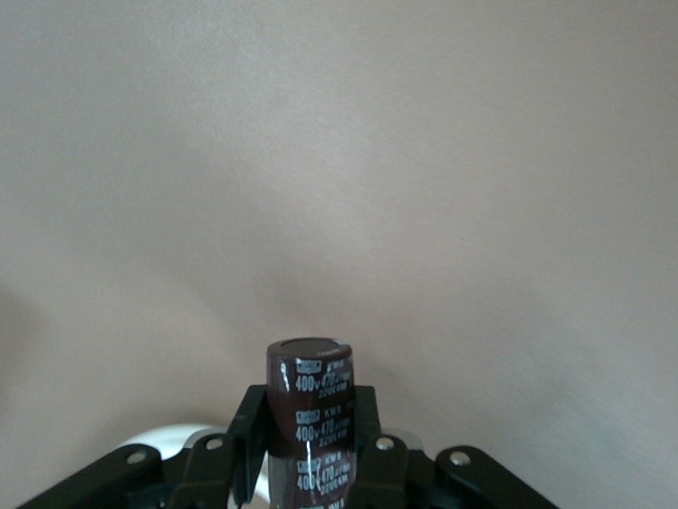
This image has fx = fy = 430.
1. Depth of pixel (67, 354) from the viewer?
238 millimeters
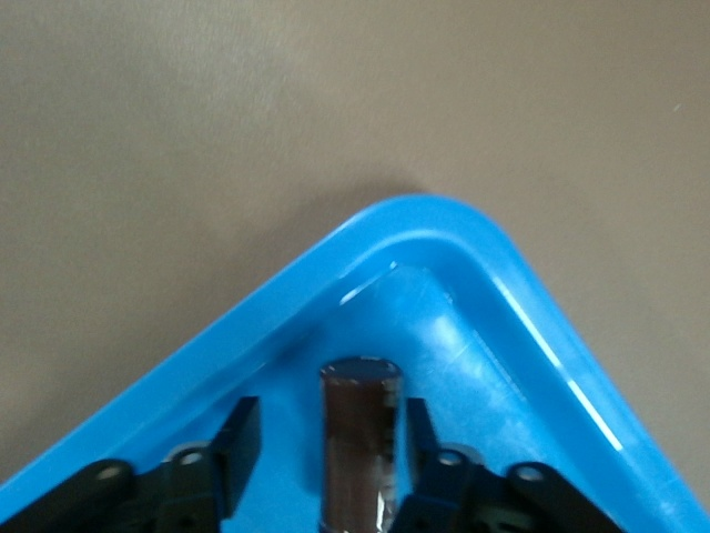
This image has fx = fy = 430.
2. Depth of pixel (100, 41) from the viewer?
154 millimeters
